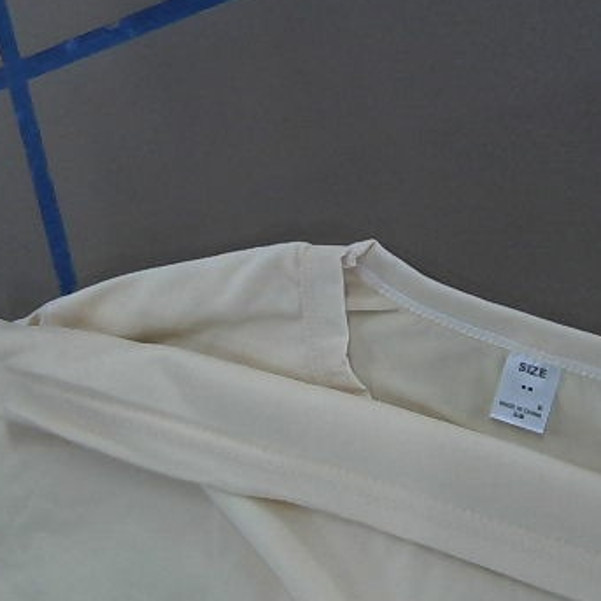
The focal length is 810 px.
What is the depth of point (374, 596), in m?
0.325
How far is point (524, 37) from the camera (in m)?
0.299
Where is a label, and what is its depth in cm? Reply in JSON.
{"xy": [528, 382], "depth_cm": 30.5}
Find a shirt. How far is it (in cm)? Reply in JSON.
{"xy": [291, 458], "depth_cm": 32.4}
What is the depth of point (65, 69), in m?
0.355
